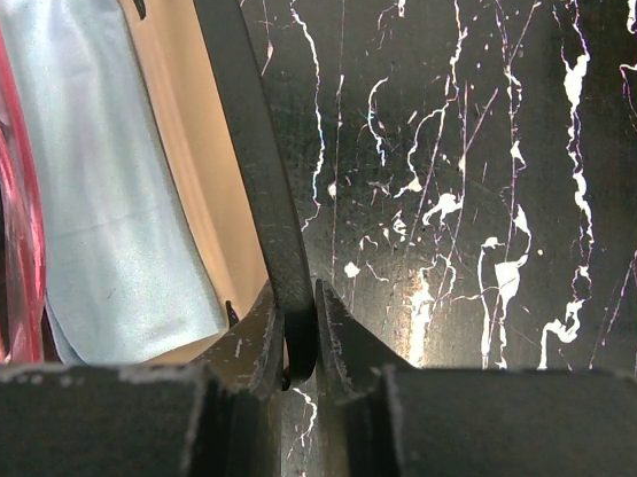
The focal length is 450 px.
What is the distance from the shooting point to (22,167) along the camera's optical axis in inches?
6.06

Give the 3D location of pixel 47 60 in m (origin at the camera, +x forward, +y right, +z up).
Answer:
(0.159, -0.099, 0.065)

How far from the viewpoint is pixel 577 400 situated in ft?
0.11

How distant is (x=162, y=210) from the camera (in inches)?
6.62

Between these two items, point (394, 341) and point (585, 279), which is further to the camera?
point (585, 279)

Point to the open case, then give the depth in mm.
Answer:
[250, 128], 112 mm

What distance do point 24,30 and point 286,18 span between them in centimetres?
10.1

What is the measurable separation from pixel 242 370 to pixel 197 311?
0.10 metres

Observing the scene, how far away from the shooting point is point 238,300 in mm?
166

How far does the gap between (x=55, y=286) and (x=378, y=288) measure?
0.13 meters

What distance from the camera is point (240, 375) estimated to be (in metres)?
0.07

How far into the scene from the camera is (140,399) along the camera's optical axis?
1.28 inches

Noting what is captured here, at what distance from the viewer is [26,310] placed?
0.16 metres

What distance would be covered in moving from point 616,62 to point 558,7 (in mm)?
44

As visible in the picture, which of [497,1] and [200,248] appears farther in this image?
[497,1]

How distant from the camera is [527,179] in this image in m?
0.22

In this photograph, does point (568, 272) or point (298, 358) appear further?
point (568, 272)

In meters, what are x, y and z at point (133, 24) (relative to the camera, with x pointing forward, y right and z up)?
(0.165, -0.070, 0.080)
